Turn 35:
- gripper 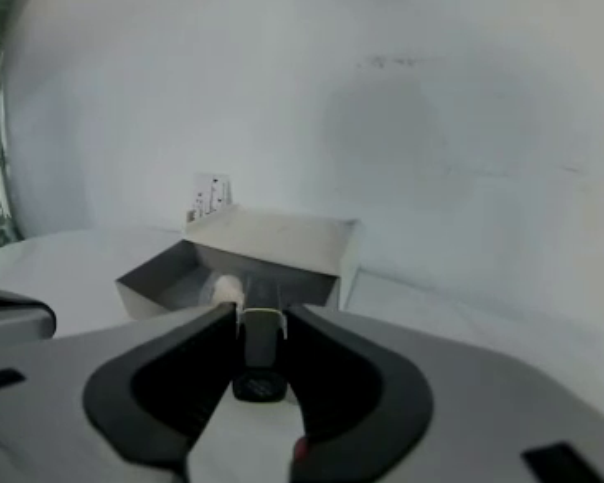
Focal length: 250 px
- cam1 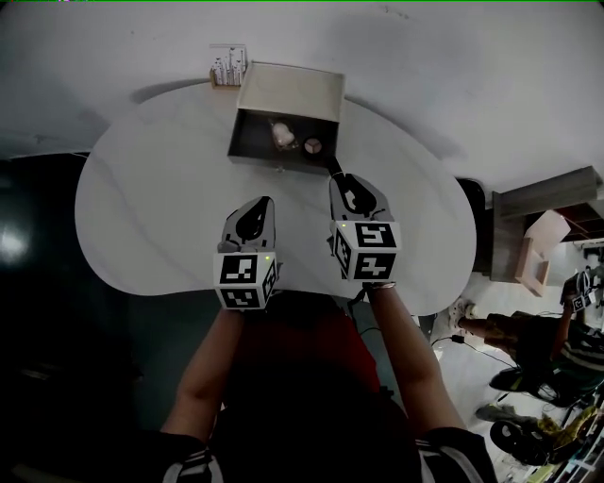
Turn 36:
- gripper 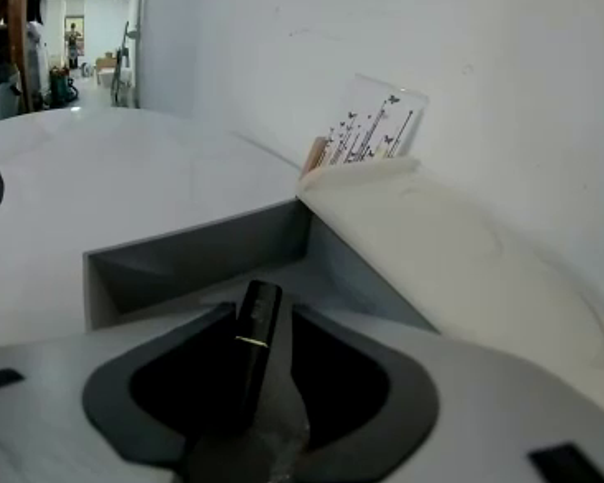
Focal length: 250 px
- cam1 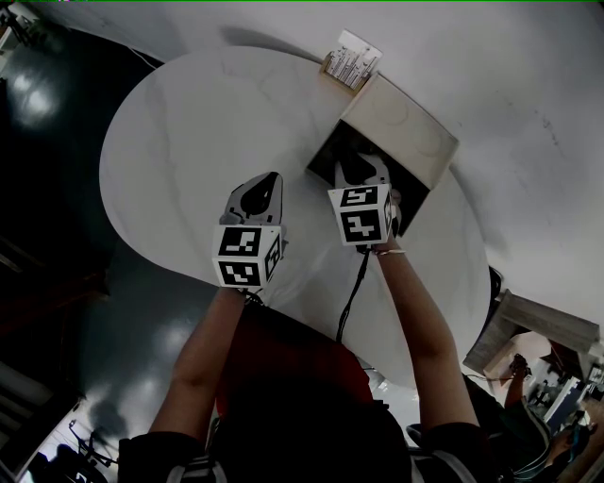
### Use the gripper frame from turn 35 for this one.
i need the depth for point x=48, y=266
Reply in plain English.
Close to 34.9 centimetres.

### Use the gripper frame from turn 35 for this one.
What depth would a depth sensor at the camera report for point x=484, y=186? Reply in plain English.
Roughly 30.1 centimetres from the viewpoint.

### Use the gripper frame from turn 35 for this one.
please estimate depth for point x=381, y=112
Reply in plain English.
Roughly 30.8 centimetres from the viewpoint.

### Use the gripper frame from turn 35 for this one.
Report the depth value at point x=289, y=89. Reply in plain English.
About 33.5 centimetres.

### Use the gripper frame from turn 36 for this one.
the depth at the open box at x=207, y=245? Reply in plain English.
Somewhere near 13.0 centimetres.

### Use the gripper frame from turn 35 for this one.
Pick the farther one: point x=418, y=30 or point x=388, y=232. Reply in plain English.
I think point x=388, y=232.

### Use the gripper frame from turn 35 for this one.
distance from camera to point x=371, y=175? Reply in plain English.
It's roughly 34.9 centimetres from the lens.

